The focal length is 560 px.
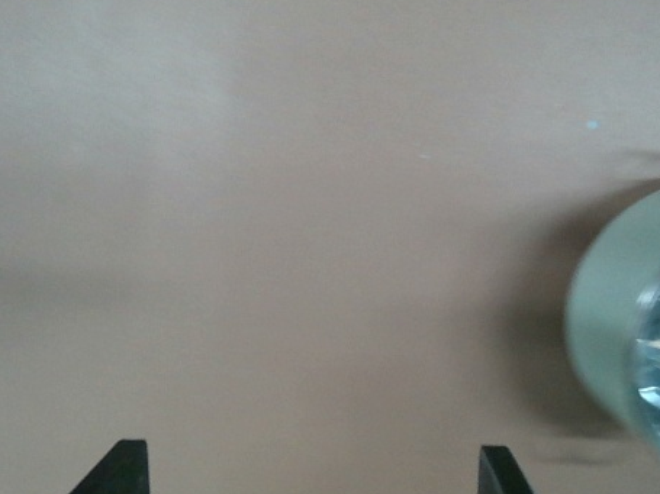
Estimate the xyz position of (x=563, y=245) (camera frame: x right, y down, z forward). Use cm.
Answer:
(22.4, -0.1, 52.9)

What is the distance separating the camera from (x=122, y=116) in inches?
20.57

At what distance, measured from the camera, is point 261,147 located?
1.712 feet

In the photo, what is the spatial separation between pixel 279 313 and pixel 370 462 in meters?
0.185

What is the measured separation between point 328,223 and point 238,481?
289 millimetres

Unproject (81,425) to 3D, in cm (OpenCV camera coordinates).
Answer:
(-25.5, 18.4, 57.9)

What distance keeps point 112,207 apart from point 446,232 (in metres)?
0.316

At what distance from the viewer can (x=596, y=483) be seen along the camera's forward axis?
571mm

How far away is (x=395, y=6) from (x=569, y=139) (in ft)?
0.652

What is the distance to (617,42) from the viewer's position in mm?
495

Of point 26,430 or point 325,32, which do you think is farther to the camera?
point 26,430

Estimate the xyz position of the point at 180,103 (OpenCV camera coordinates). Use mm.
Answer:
(-135, -130, 519)

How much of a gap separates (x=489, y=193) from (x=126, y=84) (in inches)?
13.65

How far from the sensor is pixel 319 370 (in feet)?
1.834

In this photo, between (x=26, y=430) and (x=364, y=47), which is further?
(x=26, y=430)

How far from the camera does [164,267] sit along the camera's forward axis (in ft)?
1.790

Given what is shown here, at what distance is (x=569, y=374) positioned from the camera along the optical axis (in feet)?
1.810

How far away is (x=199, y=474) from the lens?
58.4cm

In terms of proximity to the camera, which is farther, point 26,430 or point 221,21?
point 26,430

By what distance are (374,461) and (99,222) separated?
36.3 cm

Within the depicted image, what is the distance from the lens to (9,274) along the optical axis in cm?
55.4
